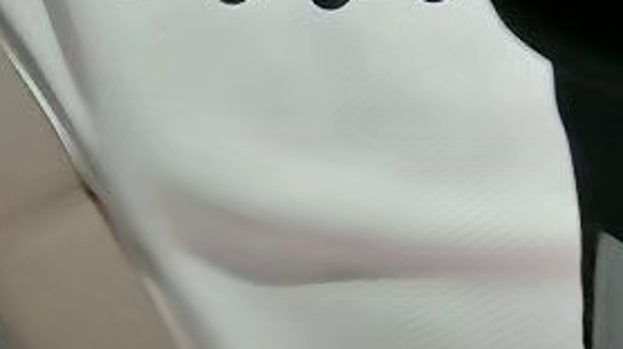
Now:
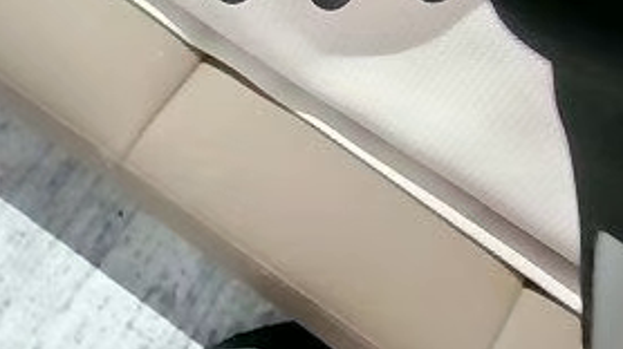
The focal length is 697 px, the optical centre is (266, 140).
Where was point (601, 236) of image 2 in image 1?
on the gripper
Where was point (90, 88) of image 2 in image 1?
out of view
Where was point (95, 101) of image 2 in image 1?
out of view
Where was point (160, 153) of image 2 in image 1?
out of view
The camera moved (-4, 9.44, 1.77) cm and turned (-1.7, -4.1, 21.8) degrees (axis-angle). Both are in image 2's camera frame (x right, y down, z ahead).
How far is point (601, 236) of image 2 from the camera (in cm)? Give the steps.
In image 1: it moves with the camera, so can't triangulate
Depth ~ 6.9 cm
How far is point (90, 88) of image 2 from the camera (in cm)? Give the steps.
In image 1: out of view, so can't triangulate
Depth ~ 42.2 cm
